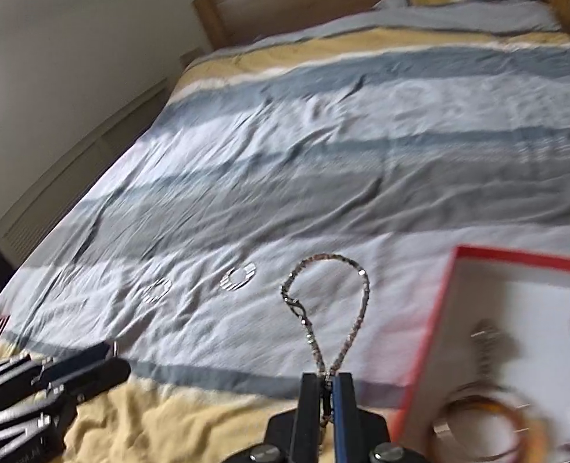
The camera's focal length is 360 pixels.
Identify the one closer to the camera: the red tray near (454, 305) or the point at (317, 137).
(a) the point at (317, 137) (b) the red tray near (454, 305)

b

Say the depth of the point at (180, 216).
(a) 60.7cm (b) 35.7cm

a

please estimate depth for the point at (414, 186)
(a) 44.4cm (b) 89.2cm (c) 179.3cm (d) 22.1cm

a

How far is the point at (226, 433) from me, looking through this camera?
(a) 5.9cm (b) 26.8cm (c) 16.1cm (d) 9.7cm

b

Estimate the true distance between the red tray near (454, 305) and the point at (300, 212).
(a) 111.8cm (b) 53.4cm (c) 25.5cm

c

What's the depth to the point at (300, 212)?
(a) 48.3cm (b) 86.3cm (c) 276.2cm (d) 154.4cm

a

From where the camera sits, does the point at (276, 56) lie nearer than the point at (240, 99)?
(a) No (b) Yes

a

In the actual world, the point at (226, 433) is how far from the point at (317, 137)?
(a) 109.7cm (b) 53.7cm

b

